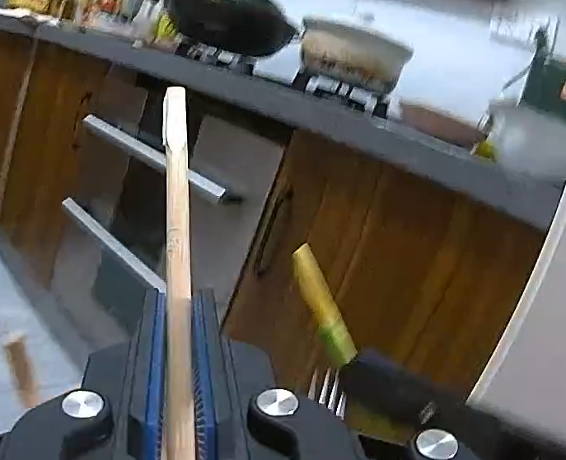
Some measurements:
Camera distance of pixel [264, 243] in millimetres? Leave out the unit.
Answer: 799
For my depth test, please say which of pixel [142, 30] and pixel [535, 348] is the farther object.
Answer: pixel [142, 30]
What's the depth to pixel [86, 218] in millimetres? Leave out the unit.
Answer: 1057
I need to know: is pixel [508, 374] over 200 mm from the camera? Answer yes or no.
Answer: yes
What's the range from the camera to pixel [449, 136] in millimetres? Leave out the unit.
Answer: 765
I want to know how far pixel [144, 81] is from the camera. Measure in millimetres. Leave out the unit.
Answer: 1008
